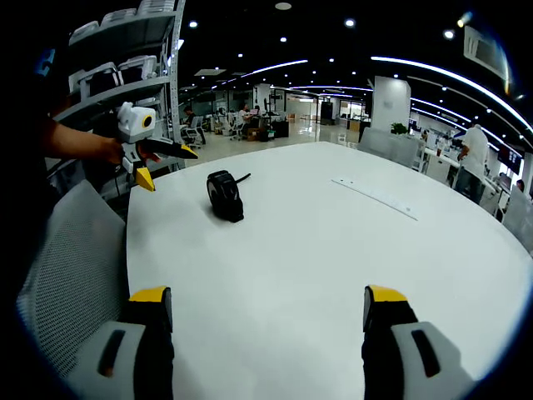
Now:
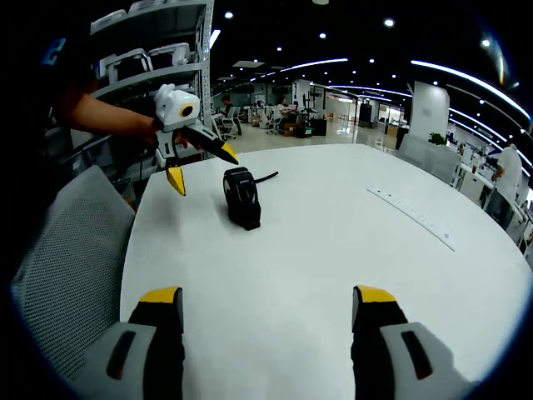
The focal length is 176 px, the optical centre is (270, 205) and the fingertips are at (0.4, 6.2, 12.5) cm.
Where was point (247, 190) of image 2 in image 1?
[231, 188]
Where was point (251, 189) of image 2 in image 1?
[233, 187]
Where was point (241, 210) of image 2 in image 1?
[226, 206]
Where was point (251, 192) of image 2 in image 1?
[234, 190]
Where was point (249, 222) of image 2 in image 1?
[234, 215]
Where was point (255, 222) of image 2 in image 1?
[239, 215]
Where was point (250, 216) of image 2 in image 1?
[234, 210]
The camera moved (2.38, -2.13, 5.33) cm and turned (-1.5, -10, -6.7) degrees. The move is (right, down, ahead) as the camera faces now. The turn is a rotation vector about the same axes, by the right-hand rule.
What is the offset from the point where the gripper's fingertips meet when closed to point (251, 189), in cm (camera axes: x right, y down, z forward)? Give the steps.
Same point in image 1: (233, 187)
Lens distortion: small
With the camera's turn undone = (233, 187) rotated by (1.5, 10, 6.7) degrees = (267, 180)
Parallax in x = 267 − 251 = 16 px
Pixels from centre = 267 − 270 = -3 px
Depth = (focal length × move right − pixels from centre × move ahead) / parallax = (176 × 2.38 − (-3) × 5.33) / 16 = (418.88 − (-15.99)) / 16 = 434.87 / 16 = 27.2 cm
Right of the camera = (x − centre x) × depth / focal length = (251 − 270) × 27.2 / 176 = -2.9 cm
Down from the camera = (y − centre y) × depth / focal length = (189 − 205) × 27.2 / 176 = -2.5 cm
From the fingertips = (right, down, depth) − fingertips = (-2.9, -2.5, 27.2) − (0.4, 6.2, 12.5) = (-3.3, -8.7, 14.7) cm
Would closing now pinch that exact spot? no
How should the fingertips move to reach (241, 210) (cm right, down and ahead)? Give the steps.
Same point in image 1: (226, 206)
Lens distortion: small
With the camera's turn undone = (226, 206) rotated by (1.5, 10, 6.7) degrees = (258, 198)
Parallax in x = 258 − 241 = 17 px
Pixels from centre = 258 − 270 = -12 px
Depth = (focal length × move right − pixels from centre × move ahead) / parallax = (176 × 2.38 − (-12) × 5.33) / 17 = (418.88 − (-63.96)) / 17 = 482.84 / 17 = 28.4 cm
Right of the camera = (x − centre x) × depth / focal length = (241 − 270) × 28.4 / 176 = -4.7 cm
Down from the camera = (y − centre y) × depth / focal length = (210 − 205) × 28.4 / 176 = 0.8 cm
From the fingertips = (right, down, depth) − fingertips = (-4.7, 0.8, 28.4) − (0.4, 6.2, 12.5) = (-5.1, -5.4, 15.9) cm
Would closing now pinch that exact spot? no
